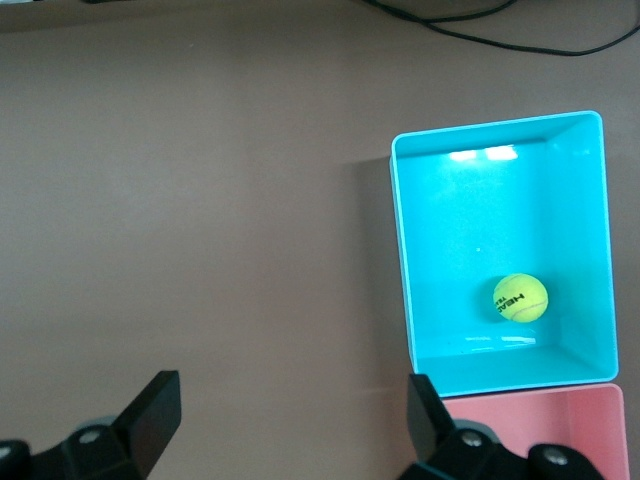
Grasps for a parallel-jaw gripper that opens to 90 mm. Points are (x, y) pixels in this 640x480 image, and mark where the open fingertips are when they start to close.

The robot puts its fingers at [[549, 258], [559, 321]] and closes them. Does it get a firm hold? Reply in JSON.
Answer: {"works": false, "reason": "misses"}

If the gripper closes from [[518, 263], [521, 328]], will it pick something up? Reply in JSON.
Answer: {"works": true}

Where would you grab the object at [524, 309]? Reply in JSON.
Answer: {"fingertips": [[503, 325], [531, 268]]}

